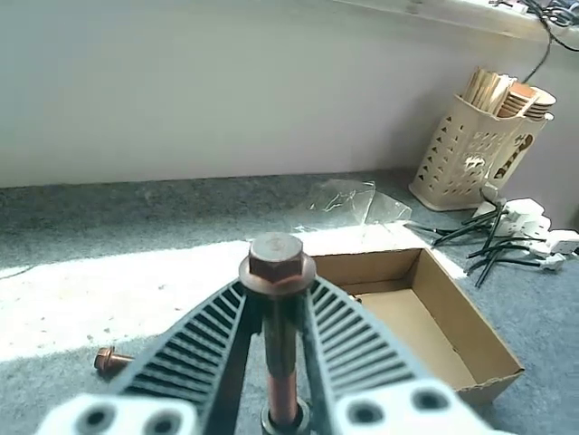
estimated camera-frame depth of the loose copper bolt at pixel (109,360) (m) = 0.302
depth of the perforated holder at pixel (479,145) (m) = 0.561
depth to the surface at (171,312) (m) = 0.365
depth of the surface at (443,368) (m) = 0.388
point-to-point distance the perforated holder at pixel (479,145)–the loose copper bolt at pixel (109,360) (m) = 0.512
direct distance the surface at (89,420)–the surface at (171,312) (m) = 0.307
